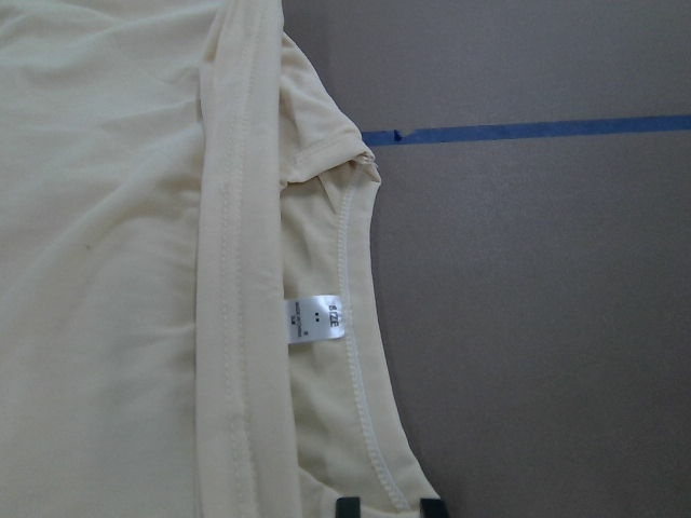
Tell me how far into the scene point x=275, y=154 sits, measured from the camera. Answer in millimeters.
Somewhere near 253 millimeters.
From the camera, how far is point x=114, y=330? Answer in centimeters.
Its depth is about 21.6 centimeters.
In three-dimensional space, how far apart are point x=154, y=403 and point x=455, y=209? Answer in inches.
The distance is about 6.4 inches.
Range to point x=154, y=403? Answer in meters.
The camera is 0.204 meters from point x=154, y=403.
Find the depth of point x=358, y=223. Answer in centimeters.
Close to 24.2 centimeters.
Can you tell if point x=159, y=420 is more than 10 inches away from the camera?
Nope
